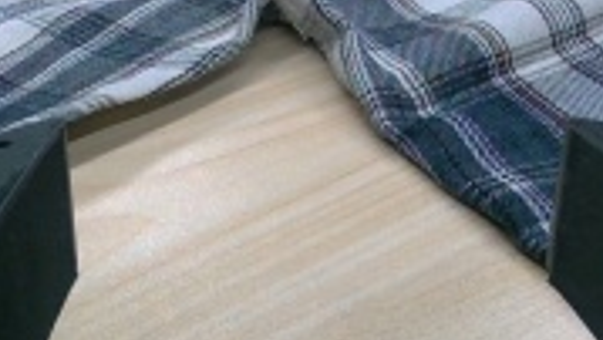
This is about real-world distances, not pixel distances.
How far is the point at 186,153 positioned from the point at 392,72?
0.06m

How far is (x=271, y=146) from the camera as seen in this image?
197mm

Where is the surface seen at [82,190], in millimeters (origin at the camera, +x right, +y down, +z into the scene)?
(-58, 5, 190)

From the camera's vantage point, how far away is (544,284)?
0.16m

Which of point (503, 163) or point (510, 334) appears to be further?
point (503, 163)

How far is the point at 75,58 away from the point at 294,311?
0.12m

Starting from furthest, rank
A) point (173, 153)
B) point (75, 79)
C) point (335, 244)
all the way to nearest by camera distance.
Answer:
1. point (75, 79)
2. point (173, 153)
3. point (335, 244)

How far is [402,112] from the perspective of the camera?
19.5 cm

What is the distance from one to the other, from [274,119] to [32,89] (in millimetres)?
78

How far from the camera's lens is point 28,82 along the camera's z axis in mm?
223

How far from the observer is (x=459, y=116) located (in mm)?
193

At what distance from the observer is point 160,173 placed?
0.632ft

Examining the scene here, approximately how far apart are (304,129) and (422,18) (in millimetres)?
60

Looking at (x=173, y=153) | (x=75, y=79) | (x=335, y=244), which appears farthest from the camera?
(x=75, y=79)

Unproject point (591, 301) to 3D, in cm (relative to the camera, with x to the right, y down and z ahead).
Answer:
(3.7, 1.7, 9.8)

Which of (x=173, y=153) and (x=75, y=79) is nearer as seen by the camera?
(x=173, y=153)

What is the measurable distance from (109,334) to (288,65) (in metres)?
0.10

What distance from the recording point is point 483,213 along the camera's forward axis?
0.567ft

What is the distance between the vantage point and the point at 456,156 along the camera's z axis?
182mm

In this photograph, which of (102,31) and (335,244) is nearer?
(335,244)

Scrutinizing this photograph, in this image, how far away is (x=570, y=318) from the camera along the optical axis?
15.1 centimetres

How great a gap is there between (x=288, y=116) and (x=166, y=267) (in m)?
0.06

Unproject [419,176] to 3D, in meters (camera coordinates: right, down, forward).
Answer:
(0.029, 0.001, 0.184)
